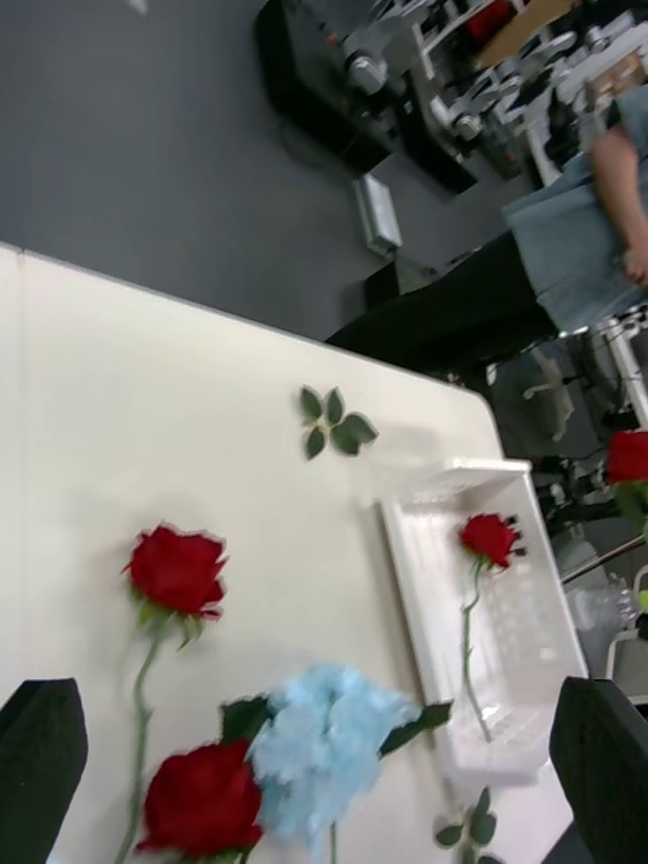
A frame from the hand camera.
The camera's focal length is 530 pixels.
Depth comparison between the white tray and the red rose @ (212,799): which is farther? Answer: the white tray
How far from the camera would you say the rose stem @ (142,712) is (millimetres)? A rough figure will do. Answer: 406 mm
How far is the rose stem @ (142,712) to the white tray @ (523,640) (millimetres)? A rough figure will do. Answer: 599 mm
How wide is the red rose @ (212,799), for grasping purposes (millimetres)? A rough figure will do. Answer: 82 mm
